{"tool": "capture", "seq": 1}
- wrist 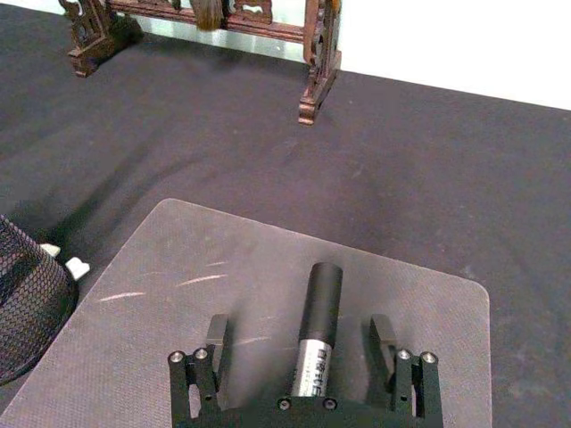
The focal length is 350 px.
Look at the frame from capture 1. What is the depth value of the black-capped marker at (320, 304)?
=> About 189 millimetres.
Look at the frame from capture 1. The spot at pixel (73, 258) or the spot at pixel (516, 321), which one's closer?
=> The spot at pixel (516, 321).
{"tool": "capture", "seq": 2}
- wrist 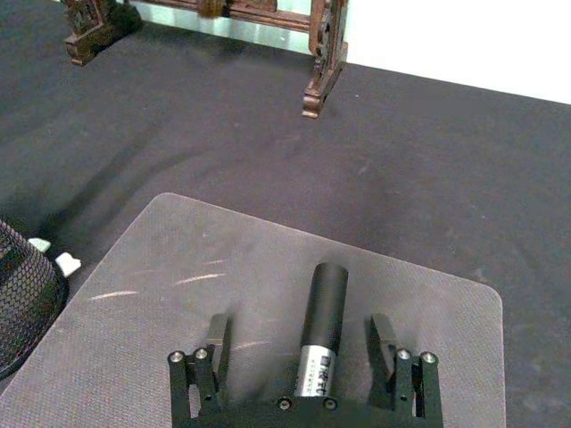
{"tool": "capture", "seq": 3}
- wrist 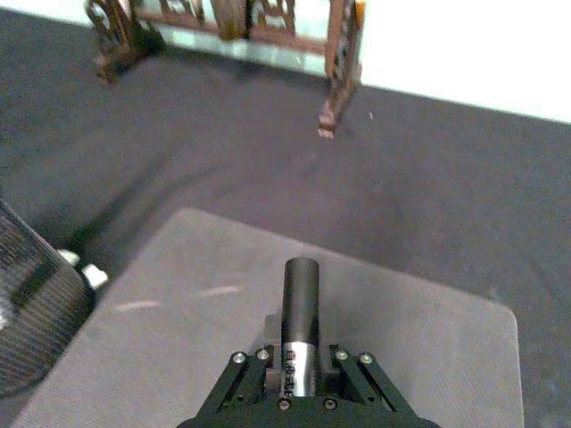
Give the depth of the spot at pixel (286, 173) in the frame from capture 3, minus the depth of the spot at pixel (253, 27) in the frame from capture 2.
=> -93 millimetres.
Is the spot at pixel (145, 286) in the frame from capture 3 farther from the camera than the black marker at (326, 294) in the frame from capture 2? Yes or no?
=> Yes.
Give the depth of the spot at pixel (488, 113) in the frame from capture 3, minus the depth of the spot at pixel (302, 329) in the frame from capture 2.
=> 134 millimetres.
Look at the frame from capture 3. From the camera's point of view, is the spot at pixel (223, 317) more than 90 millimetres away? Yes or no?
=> Yes.
